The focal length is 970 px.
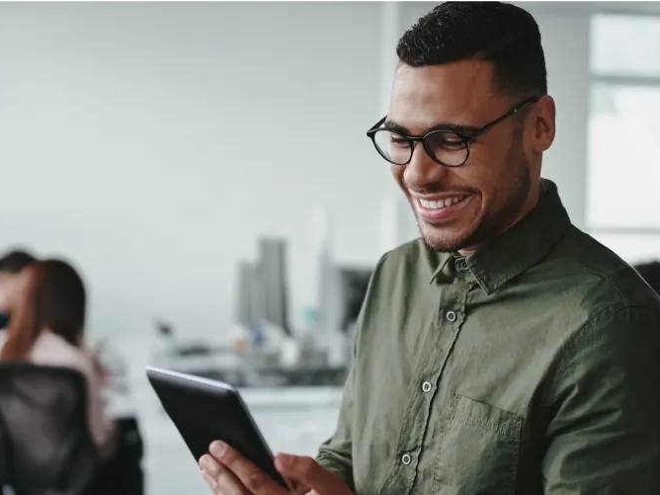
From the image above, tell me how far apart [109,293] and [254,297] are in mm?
2937

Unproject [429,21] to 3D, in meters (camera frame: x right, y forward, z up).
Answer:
(0.13, 1.24, 0.29)

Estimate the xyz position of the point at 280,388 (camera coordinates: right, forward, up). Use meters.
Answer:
(-0.22, 4.23, -0.61)

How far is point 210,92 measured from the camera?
748 centimetres

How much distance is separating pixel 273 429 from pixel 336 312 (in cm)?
82

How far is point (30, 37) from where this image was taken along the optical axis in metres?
7.33

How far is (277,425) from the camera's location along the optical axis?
3949 mm

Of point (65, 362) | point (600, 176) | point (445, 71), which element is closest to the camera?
point (445, 71)

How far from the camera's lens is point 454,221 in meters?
1.22

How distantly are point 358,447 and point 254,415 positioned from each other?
2631mm

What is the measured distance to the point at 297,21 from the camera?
7.66 m

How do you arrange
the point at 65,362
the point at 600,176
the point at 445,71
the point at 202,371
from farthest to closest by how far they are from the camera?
the point at 600,176, the point at 202,371, the point at 65,362, the point at 445,71

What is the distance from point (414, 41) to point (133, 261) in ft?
21.1

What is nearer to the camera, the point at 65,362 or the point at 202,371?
the point at 65,362

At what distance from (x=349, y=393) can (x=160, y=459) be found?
278 cm

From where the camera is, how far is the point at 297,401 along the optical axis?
4062 millimetres

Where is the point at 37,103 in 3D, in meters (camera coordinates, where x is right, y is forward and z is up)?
(-2.20, 7.31, 1.08)

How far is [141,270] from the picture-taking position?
293 inches

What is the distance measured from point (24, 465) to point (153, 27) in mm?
4694

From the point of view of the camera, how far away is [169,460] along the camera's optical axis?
4.07 m

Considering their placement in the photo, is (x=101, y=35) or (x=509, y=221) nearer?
(x=509, y=221)

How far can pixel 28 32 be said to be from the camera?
7.32 meters

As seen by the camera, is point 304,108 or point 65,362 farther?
point 304,108
